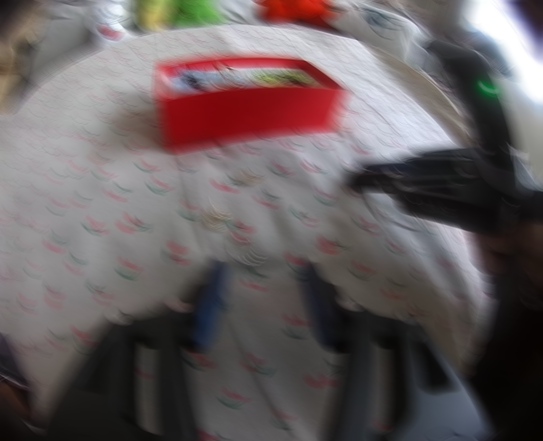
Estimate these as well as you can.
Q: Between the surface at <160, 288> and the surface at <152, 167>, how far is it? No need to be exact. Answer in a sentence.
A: The surface at <160, 288> lies at a distance from the surface at <152, 167> of about 99 mm.
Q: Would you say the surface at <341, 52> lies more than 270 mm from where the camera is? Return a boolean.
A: true
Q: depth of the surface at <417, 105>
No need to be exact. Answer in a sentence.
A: From the viewpoint of this photo, the surface at <417, 105> is 335 mm away.
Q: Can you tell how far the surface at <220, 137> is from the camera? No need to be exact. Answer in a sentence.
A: The camera sees the surface at <220, 137> at a depth of 180 mm.
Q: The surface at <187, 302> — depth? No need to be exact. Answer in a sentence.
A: The surface at <187, 302> is at a depth of 76 mm.
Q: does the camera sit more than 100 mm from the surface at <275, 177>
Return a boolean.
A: true
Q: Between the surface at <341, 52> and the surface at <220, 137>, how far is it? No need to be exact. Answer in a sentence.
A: The distance separating the surface at <220, 137> and the surface at <341, 52> is roughly 489 mm.
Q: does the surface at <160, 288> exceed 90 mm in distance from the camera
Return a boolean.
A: true
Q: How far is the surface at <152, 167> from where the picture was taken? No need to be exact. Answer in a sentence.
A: The camera depth at the surface at <152, 167> is 154 mm.
